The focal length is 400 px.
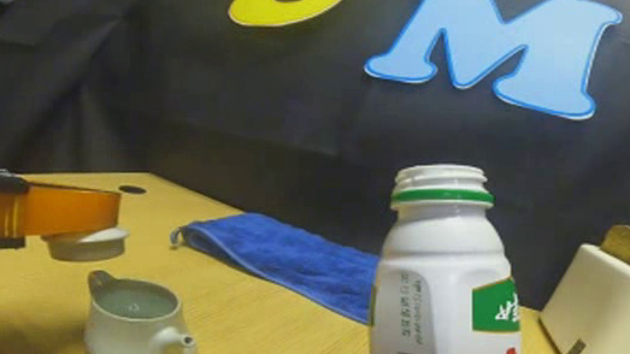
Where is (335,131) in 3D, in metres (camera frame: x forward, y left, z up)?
(0.696, -0.034, 0.091)

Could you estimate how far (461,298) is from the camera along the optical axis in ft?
0.363

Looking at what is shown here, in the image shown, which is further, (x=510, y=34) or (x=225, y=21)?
(x=225, y=21)

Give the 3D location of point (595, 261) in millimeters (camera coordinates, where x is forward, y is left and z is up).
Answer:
(362, -319, -99)

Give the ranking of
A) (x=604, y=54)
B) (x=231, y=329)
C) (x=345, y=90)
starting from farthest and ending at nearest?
1. (x=345, y=90)
2. (x=604, y=54)
3. (x=231, y=329)

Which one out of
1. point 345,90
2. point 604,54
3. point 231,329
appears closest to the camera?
point 231,329

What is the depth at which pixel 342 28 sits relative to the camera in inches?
27.40

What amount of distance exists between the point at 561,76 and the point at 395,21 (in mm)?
300

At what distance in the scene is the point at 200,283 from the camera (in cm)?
38.0

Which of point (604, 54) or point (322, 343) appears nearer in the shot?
point (322, 343)

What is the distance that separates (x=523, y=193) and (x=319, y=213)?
1.157 ft

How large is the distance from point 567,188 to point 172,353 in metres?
0.564

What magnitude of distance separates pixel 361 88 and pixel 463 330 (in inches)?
24.06

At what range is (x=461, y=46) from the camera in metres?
0.592

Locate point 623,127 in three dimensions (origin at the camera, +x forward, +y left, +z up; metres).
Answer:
(0.467, -0.450, 0.115)

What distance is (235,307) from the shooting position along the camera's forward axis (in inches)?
13.46

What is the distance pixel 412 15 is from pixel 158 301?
2.069 feet

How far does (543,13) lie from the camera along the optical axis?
0.530 m

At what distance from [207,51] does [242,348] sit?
75.7 centimetres

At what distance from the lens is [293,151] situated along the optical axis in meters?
0.737

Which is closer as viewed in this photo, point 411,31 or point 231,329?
point 231,329

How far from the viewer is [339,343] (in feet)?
1.008

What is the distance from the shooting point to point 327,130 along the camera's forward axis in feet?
2.313
